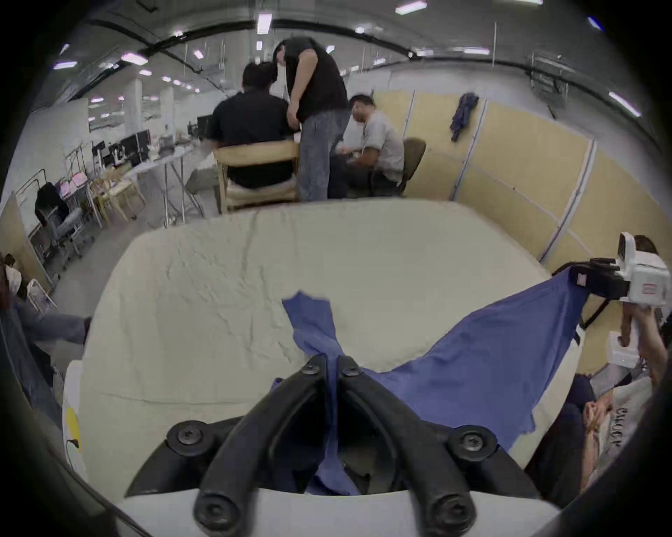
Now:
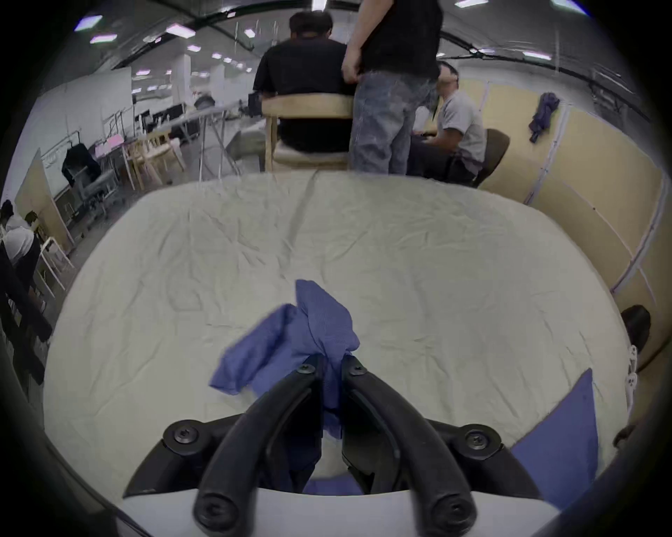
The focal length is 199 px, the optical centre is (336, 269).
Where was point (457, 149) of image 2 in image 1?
[378, 163]
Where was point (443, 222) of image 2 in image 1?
[343, 233]
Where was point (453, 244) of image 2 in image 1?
[346, 246]
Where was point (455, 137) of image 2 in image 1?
[373, 154]
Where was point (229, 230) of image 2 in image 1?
[212, 258]
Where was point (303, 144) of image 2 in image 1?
[251, 181]
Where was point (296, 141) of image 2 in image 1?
[245, 179]
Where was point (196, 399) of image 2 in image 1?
[213, 339]
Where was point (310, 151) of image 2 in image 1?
[256, 187]
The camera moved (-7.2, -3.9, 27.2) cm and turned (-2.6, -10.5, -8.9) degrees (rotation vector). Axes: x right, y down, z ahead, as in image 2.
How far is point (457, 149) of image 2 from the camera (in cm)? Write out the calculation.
Same point in image 1: (378, 163)
Lens distortion: too large to triangulate
Depth ~ 85.8 cm
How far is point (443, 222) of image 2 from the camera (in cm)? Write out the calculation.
Same point in image 1: (343, 233)
Lens distortion: too large to triangulate
Depth ~ 40.4 cm
